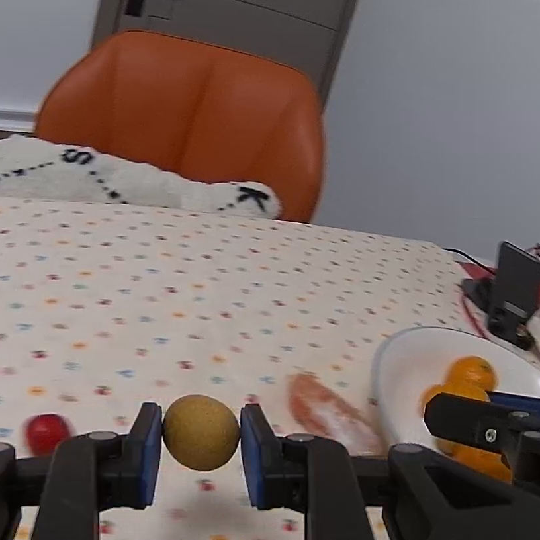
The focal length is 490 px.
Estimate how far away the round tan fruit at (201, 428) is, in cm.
14.2
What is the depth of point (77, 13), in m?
1.358
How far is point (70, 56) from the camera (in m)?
1.438
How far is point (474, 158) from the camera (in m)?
1.092
